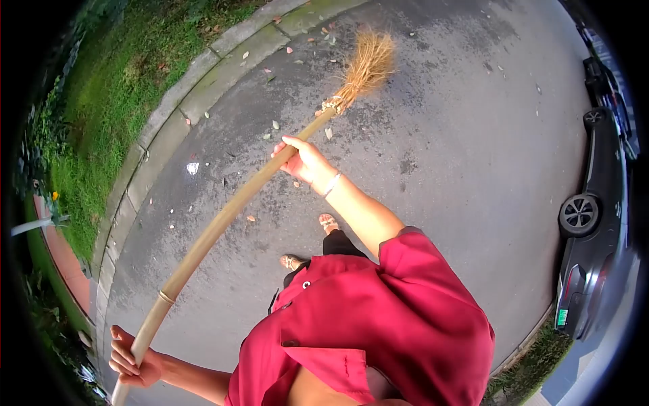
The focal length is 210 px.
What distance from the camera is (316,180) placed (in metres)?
0.408

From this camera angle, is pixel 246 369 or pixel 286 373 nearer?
pixel 286 373

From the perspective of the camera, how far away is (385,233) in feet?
1.224

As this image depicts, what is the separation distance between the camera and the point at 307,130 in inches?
18.37

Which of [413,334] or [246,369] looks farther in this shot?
[246,369]

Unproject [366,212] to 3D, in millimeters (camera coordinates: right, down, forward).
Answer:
(66, 13, 385)

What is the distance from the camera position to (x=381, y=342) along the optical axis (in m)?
0.174

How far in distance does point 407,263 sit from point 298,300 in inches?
6.86

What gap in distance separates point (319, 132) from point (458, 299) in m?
1.229

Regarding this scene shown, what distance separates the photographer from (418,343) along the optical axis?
153 mm

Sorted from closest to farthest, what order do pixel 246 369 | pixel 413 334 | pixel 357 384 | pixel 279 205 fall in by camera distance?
pixel 357 384 → pixel 413 334 → pixel 246 369 → pixel 279 205

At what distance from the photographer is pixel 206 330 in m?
1.361

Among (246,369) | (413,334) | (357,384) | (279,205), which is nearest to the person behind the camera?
(357,384)

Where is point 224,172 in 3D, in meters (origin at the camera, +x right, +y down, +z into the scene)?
(-0.702, -0.223, 1.250)

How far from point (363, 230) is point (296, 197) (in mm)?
960

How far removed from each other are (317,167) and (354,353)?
322mm

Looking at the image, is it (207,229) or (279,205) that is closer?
(207,229)

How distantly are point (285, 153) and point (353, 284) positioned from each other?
0.286 meters

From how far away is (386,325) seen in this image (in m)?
0.189

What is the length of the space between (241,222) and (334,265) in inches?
39.31

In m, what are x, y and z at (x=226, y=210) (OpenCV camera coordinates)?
(-0.168, 0.007, 0.306)

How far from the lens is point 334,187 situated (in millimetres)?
400

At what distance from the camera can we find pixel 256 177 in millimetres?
354
